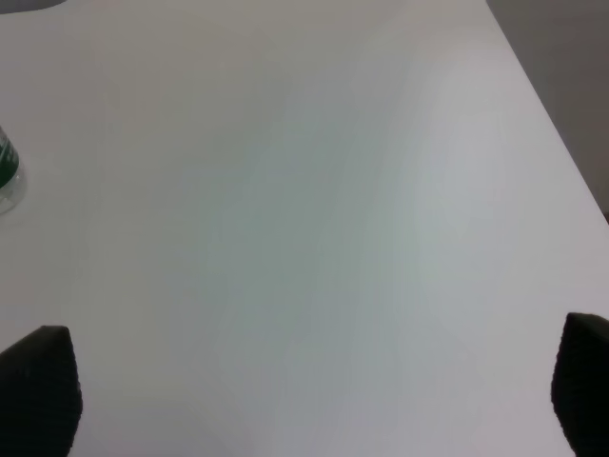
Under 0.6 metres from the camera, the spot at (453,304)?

Yes.

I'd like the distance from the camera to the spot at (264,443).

0.309 metres.

